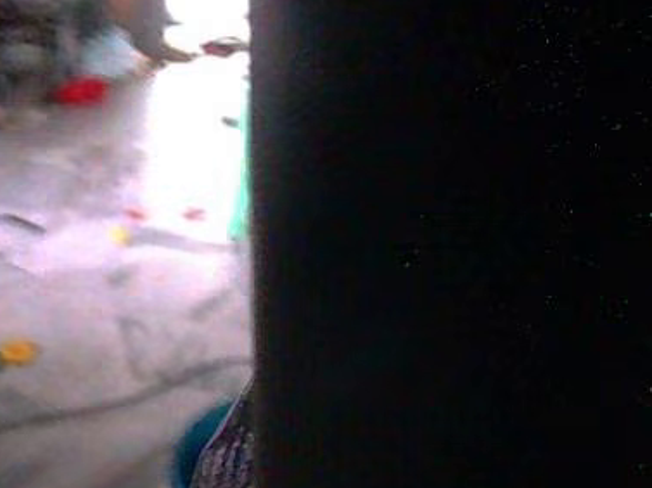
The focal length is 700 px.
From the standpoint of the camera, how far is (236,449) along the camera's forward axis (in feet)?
0.223

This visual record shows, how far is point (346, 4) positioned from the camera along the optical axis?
4.4 centimetres

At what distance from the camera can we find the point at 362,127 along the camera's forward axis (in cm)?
4.7

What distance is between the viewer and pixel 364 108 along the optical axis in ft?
0.153

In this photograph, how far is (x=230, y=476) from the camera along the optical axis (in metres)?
0.065
